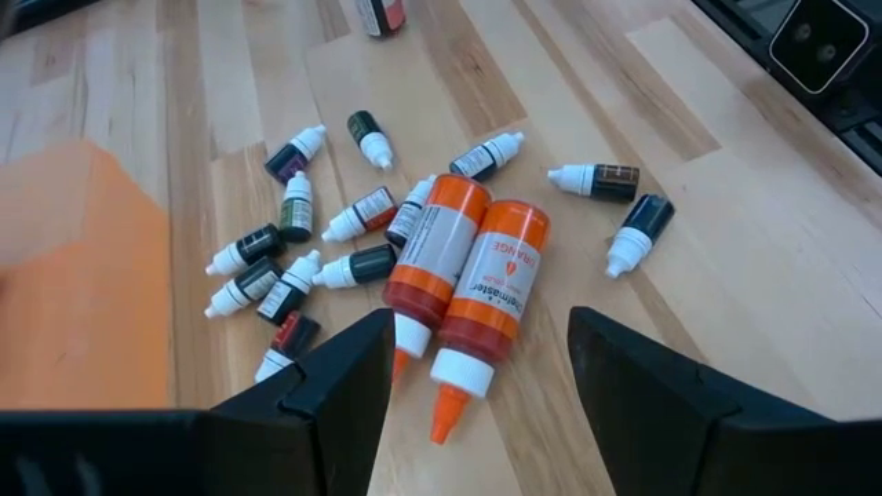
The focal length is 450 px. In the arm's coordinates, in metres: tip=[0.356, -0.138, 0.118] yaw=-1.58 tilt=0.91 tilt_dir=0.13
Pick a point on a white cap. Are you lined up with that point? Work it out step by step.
White cap: at (460, 371)
Going straight down, the gripper lands at: (512, 423)
Error right in the image ≈ -0.019 m
Error up in the image ≈ 0.018 m
Image right, in the arm's axes = (cos(yaw), sin(yaw)) = (cos(-1.58), sin(-1.58)) = (-0.009, -1.000)
Image up, in the arm's axes = (-sin(yaw), cos(yaw)) = (1.000, -0.009)
Move = error right * image right + error up * image up = -0.019 * (-0.009, -1.000) + 0.018 * (1.000, -0.009) = (0.018, 0.019) m
Target = tip + move = (0.356, -0.138) + (0.018, 0.019) = (0.374, -0.119) m
Distance to move = sqrt(0.018^2 + 0.019^2) = 0.026 m
Lined up (within 0.02 m)? 0.026 >= 0.02, so no
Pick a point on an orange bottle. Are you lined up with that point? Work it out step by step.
Orange bottle: at (478, 325)
Going straight down, the gripper lands at: (512, 423)
Error right in the image ≈ -0.010 m
Error up in the image ≈ 0.036 m
Image right, in the arm's axes = (cos(yaw), sin(yaw)) = (cos(-1.58), sin(-1.58)) = (-0.009, -1.000)
Image up, in the arm's axes = (-sin(yaw), cos(yaw)) = (1.000, -0.009)
Move = error right * image right + error up * image up = -0.010 * (-0.009, -1.000) + 0.036 * (1.000, -0.009) = (0.036, 0.010) m
Target = tip + move = (0.356, -0.138) + (0.036, 0.010) = (0.392, -0.128) m
Distance to move = sqrt(0.036^2 + 0.010^2) = 0.037 m
Lined up (within 0.02 m)? 0.037 >= 0.02, so no
